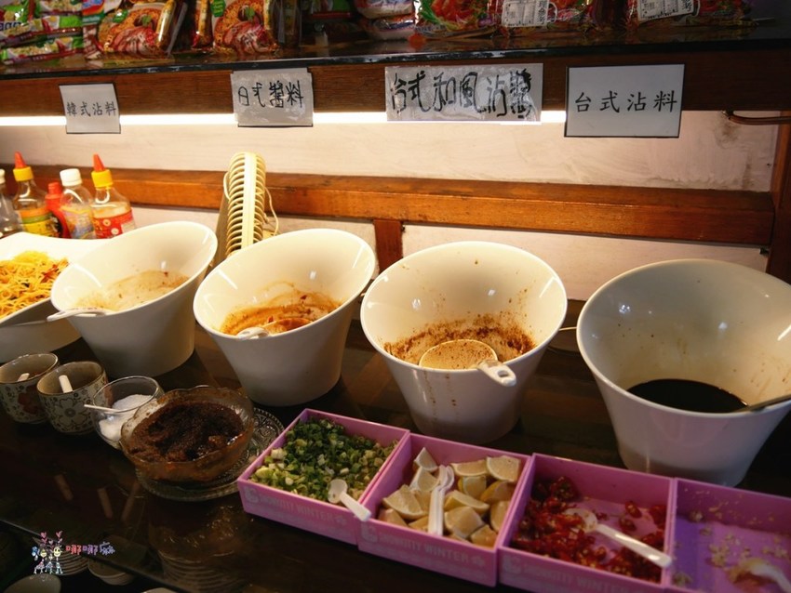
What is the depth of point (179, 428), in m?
0.720
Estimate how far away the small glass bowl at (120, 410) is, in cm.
78.1
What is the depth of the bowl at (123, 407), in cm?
78.1
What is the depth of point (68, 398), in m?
0.793
